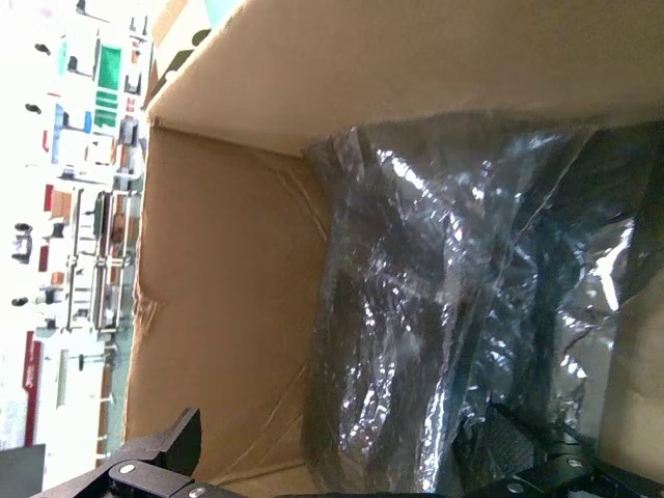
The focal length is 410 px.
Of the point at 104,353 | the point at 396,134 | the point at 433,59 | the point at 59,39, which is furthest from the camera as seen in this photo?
the point at 104,353

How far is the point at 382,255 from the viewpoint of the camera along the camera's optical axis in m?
0.21

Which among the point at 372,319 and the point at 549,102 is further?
the point at 372,319

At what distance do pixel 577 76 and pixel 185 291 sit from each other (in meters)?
0.22

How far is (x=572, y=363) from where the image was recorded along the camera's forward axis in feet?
0.50

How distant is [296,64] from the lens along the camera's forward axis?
13.7 centimetres

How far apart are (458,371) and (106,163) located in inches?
283.95

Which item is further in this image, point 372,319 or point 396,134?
point 372,319

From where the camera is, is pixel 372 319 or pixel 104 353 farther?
pixel 104 353

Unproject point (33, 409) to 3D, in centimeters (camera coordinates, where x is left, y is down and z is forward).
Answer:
(482.7, 264.7, 657.2)

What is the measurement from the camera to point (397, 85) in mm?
145

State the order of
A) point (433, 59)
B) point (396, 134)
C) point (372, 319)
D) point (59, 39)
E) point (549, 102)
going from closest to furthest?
1. point (433, 59)
2. point (549, 102)
3. point (396, 134)
4. point (372, 319)
5. point (59, 39)

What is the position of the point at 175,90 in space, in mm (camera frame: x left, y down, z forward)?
(68, -70, 180)

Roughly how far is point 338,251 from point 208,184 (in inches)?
3.56

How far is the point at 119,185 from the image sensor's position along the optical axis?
640.5cm

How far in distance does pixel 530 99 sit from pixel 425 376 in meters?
0.12

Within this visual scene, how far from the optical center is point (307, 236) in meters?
0.29

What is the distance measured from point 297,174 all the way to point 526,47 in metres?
0.19

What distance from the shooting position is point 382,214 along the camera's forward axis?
0.20 meters

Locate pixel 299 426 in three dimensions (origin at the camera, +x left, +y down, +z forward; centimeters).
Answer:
(2.2, 13.3, 30.1)

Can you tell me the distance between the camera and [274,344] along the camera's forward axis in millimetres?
284

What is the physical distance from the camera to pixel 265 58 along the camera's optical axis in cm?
13.6

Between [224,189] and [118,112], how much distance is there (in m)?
7.11
